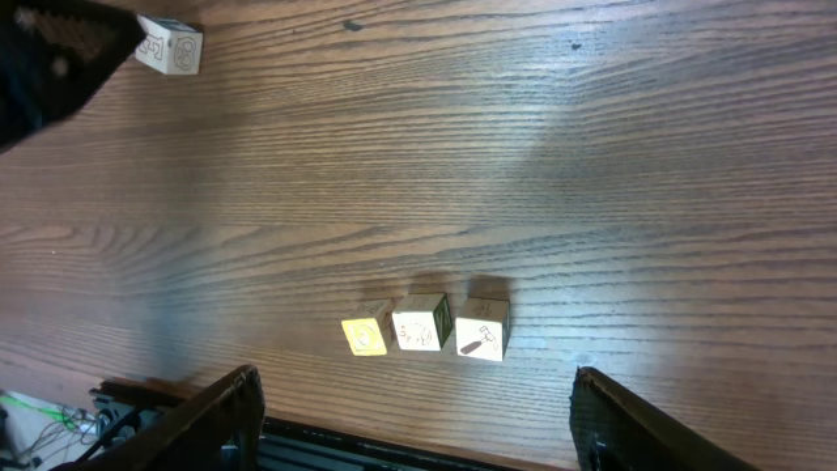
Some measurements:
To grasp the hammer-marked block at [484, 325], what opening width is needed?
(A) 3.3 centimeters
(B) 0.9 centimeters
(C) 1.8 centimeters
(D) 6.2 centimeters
A
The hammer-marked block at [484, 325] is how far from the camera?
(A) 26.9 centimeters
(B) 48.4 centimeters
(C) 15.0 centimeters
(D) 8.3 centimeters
A
